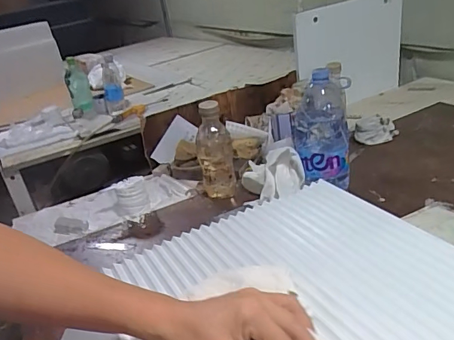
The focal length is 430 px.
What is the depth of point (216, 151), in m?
0.873
